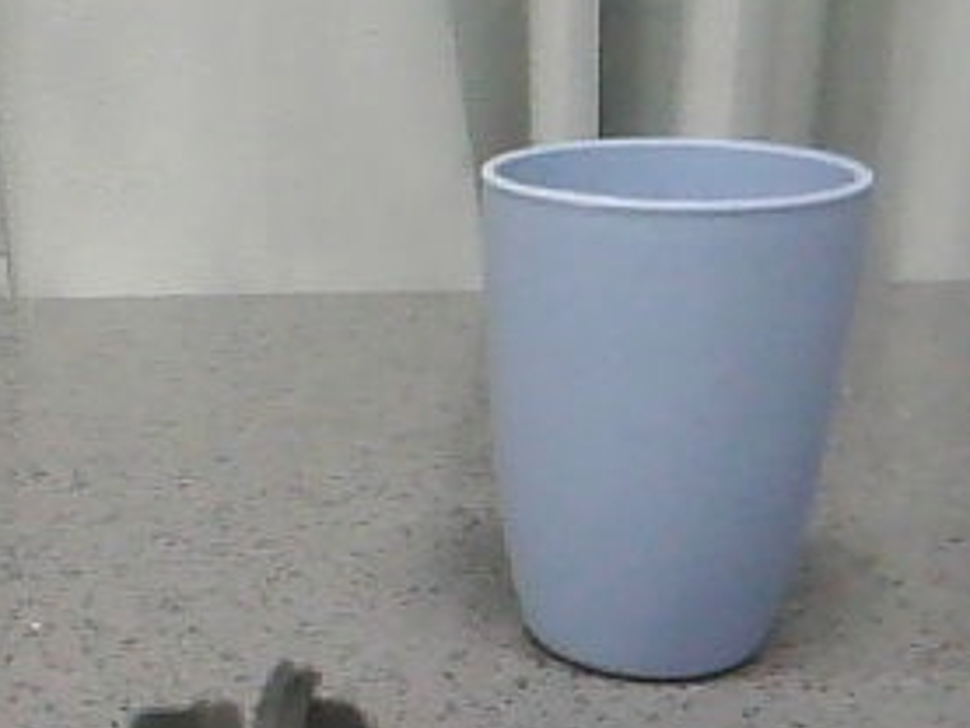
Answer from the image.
### Is the matte pale blue tapered cup at (670, 278)'s width bigger than 3 centimeters?
yes

### Can you estimate how long the matte pale blue tapered cup at (670, 278) is? In centimeters, please. Number only.
12.2

